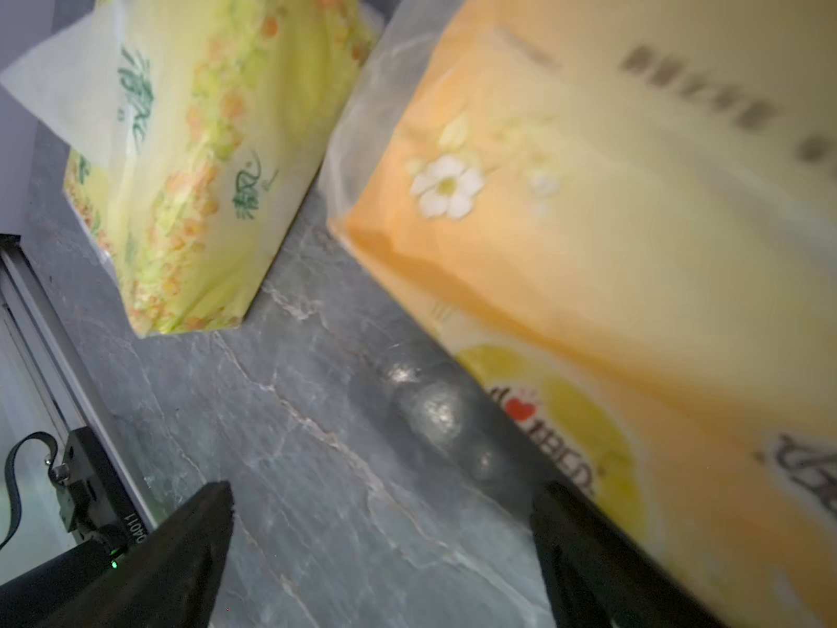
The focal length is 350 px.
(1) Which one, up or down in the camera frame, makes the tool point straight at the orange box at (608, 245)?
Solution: up
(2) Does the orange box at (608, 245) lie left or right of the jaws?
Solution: right
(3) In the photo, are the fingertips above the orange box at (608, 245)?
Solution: no
